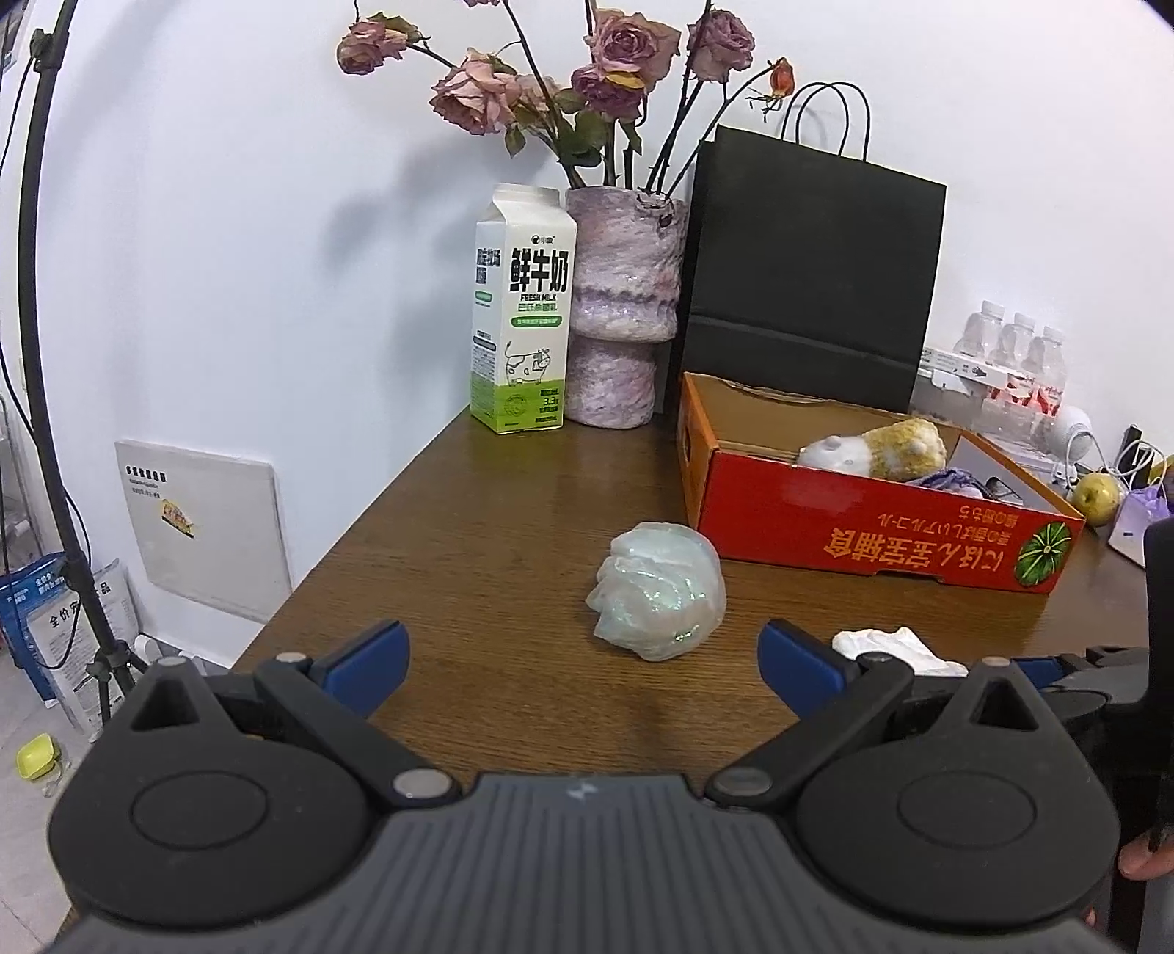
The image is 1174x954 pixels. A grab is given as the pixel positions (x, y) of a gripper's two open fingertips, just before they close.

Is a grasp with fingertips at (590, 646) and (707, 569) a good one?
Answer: Yes

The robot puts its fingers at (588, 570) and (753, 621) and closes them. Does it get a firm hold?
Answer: Yes

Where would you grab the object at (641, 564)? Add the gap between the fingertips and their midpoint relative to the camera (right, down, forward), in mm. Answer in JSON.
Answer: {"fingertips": [[561, 616], [734, 594]], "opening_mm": 88, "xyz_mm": [32, 54, 247]}

